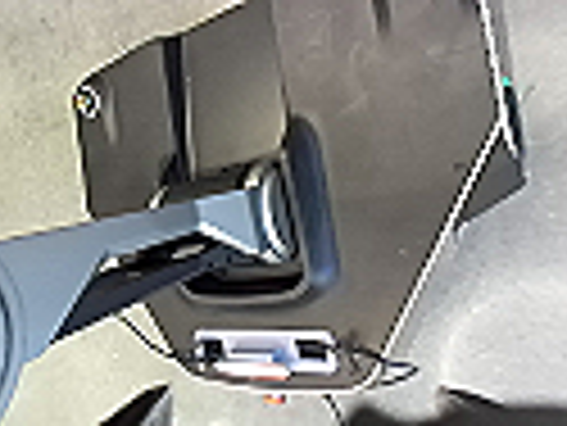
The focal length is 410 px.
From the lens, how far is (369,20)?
47.4 cm

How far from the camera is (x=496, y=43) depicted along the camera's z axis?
0.437 meters

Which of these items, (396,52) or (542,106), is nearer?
(396,52)

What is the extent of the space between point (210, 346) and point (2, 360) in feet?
1.436

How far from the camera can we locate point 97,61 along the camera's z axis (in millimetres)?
1017

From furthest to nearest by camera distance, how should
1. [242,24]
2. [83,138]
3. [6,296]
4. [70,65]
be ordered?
[70,65] > [83,138] > [242,24] > [6,296]

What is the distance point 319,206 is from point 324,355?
0.610 ft

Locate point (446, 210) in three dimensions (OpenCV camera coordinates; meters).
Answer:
(0.169, -0.002, 0.442)

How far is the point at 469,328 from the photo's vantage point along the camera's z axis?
756mm

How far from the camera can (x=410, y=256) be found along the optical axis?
1.503 ft

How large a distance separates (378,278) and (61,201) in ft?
3.485

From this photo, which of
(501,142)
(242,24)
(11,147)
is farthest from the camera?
(11,147)

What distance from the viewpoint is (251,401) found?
3.332 feet

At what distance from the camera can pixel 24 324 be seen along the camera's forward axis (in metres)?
0.198

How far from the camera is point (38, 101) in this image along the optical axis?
1.152 meters

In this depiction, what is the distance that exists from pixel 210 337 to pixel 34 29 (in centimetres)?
105.9

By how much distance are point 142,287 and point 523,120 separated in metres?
0.627

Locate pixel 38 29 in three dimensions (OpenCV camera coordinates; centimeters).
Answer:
(-69.1, -52.1, 109.8)

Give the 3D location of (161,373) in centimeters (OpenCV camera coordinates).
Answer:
(-35.3, 46.5, 115.0)

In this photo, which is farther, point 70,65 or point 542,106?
point 70,65

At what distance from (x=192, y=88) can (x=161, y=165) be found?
0.443 feet

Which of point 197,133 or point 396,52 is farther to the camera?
point 197,133

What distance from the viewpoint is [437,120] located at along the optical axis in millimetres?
447
